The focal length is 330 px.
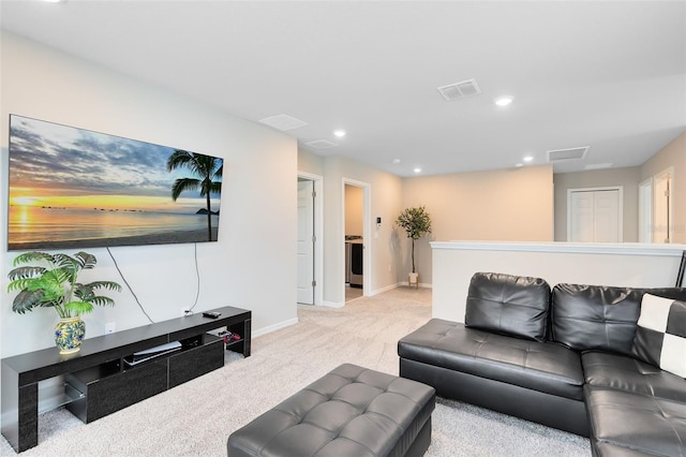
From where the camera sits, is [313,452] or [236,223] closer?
[313,452]

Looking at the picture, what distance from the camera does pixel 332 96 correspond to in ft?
10.00

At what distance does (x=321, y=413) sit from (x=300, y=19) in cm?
214

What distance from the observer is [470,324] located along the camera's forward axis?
106 inches

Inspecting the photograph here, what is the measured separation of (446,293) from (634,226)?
16.0ft

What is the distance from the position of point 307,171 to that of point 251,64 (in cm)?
262

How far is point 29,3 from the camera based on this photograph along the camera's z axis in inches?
73.4

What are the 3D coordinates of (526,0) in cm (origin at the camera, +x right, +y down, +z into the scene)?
(99, -122, 178)

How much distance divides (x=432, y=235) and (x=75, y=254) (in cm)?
621

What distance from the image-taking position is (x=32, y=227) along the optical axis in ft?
7.09

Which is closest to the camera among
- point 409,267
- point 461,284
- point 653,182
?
point 461,284

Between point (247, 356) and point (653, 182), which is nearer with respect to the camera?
point (247, 356)

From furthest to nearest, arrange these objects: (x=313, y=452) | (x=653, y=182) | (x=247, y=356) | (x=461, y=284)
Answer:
(x=653, y=182) > (x=461, y=284) > (x=247, y=356) > (x=313, y=452)

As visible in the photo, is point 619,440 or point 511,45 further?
point 511,45

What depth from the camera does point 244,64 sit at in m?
2.51

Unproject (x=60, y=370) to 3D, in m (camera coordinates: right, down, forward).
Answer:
(-1.72, 0.87, 2.03)

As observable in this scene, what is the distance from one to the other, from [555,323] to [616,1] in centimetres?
203

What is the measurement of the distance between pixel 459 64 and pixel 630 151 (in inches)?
168

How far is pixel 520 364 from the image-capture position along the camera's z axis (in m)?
2.03

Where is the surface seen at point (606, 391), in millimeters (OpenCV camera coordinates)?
(1350, 833, 1703)

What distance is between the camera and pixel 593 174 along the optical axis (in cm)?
651

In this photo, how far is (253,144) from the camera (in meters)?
3.80

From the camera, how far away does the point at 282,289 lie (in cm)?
421
